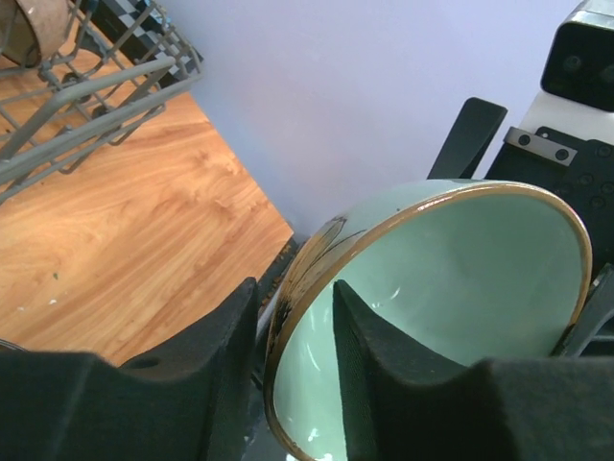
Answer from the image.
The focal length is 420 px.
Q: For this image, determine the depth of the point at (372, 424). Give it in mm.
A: 80 mm.
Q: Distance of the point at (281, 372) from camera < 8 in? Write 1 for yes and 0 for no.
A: 1
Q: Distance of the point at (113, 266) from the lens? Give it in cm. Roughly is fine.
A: 41 cm.
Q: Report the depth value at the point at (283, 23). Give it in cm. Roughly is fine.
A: 73 cm.
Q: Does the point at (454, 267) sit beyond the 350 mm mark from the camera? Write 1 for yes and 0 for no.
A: 0
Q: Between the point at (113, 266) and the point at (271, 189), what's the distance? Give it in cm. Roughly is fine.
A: 46 cm.
